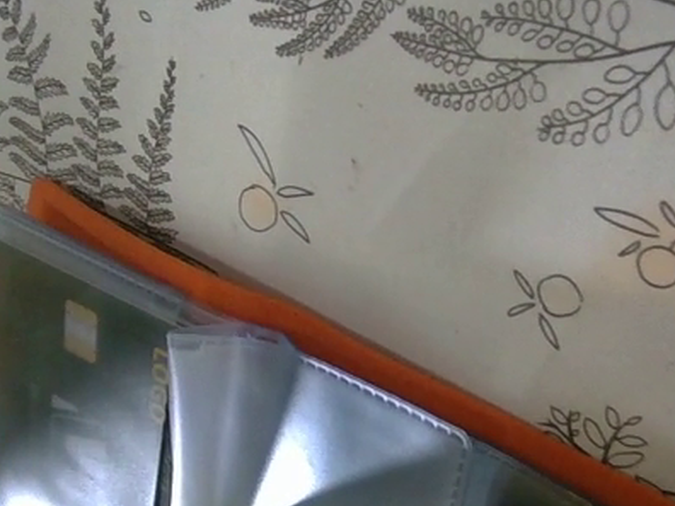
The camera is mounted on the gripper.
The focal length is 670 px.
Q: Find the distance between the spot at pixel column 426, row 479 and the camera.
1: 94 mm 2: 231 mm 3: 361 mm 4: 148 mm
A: 1
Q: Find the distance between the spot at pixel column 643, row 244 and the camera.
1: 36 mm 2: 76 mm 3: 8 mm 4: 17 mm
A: 2
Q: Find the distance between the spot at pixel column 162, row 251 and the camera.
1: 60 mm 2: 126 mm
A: 2
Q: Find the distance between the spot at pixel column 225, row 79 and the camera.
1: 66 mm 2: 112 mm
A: 2
